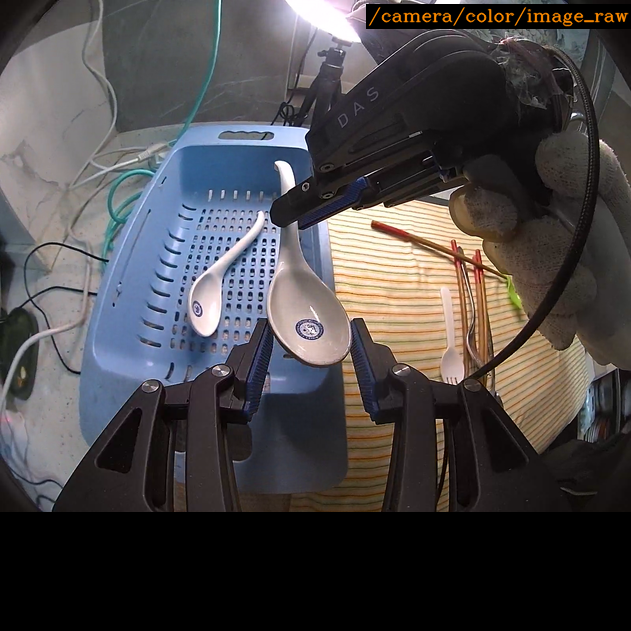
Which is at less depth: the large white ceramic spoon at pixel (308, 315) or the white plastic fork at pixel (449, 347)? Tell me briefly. That's the large white ceramic spoon.
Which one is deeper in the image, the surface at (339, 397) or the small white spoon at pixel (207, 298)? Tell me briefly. The more distant is the small white spoon at pixel (207, 298).
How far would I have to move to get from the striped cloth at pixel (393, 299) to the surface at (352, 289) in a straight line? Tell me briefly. Straight line: 4.4 cm.
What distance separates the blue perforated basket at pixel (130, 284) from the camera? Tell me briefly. 16.4 cm, roughly.
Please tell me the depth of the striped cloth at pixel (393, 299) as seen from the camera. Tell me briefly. Looks like 22.4 cm.
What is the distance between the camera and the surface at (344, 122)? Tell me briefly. About 7.8 cm.
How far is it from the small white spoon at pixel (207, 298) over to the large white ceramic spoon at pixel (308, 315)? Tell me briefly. Approximately 12.7 cm.
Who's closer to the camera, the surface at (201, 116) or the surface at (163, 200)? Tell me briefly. Going with the surface at (163, 200).
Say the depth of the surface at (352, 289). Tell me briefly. I'd estimate 22.2 cm.
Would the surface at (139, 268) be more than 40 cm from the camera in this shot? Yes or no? No
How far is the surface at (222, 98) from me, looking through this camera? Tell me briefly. It's 32.7 cm away.
